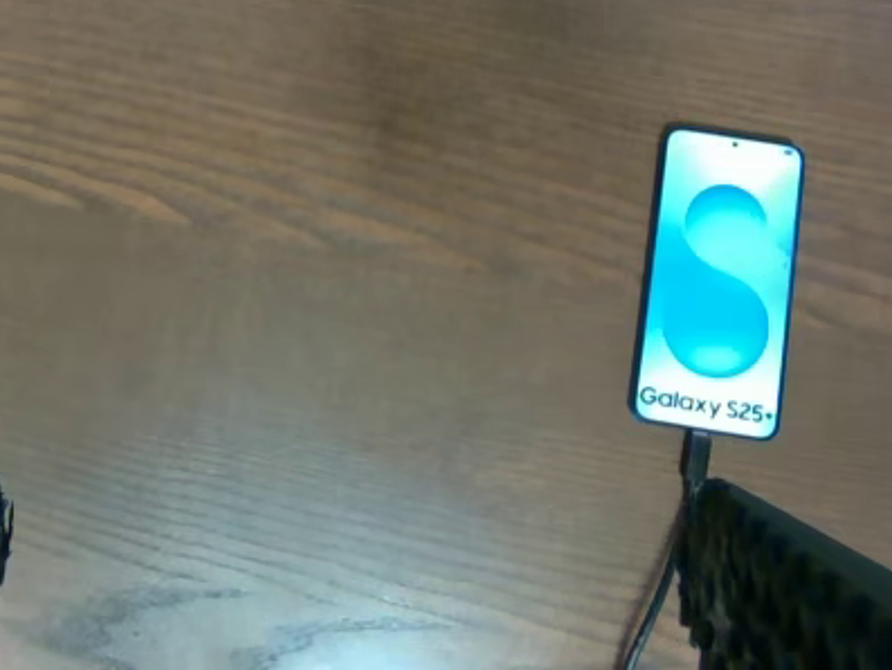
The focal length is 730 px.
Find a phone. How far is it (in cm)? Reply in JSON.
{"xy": [713, 322], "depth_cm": 37.5}
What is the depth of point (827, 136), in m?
0.396
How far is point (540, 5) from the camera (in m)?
0.406
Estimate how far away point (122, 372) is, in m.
0.384
